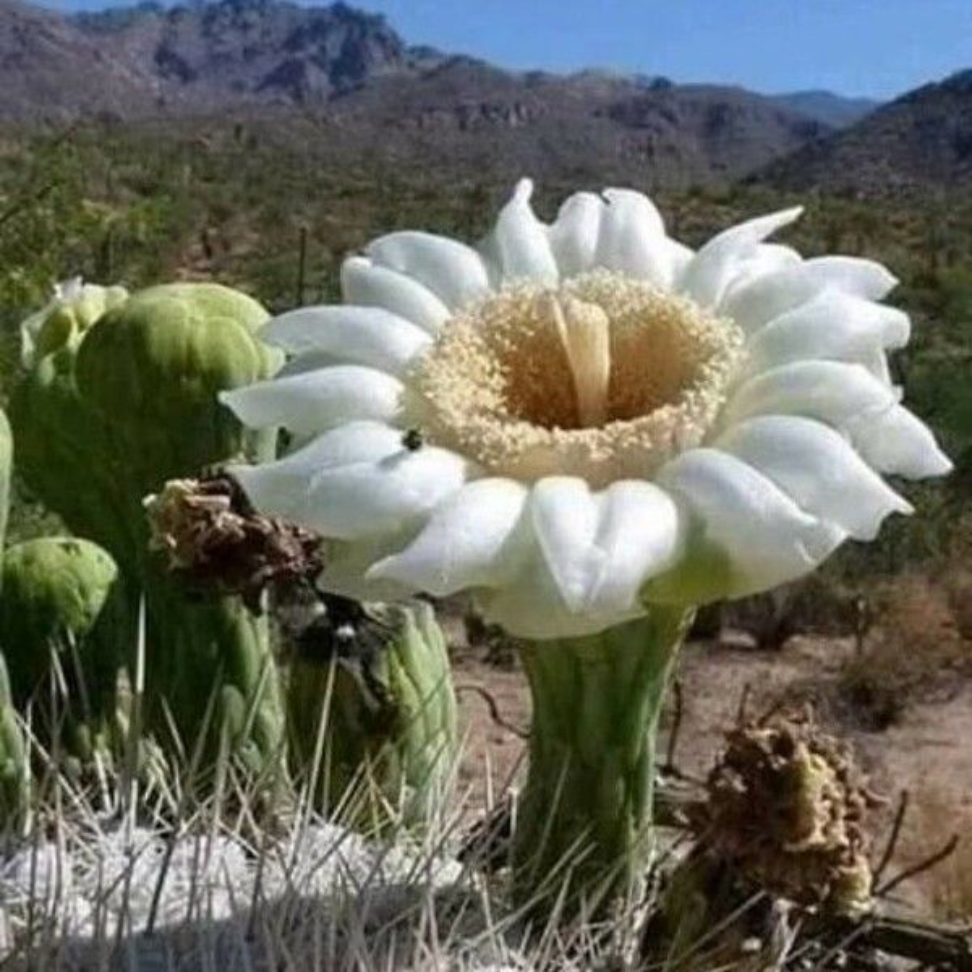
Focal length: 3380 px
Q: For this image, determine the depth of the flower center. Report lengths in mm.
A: 476 millimeters.
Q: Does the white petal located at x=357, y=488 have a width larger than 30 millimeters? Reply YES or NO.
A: NO.
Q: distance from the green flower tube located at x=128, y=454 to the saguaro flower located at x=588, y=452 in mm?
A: 111 millimeters.
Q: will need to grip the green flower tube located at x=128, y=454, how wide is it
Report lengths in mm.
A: 35 millimeters.
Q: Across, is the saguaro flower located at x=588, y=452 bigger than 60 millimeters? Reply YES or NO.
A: YES.
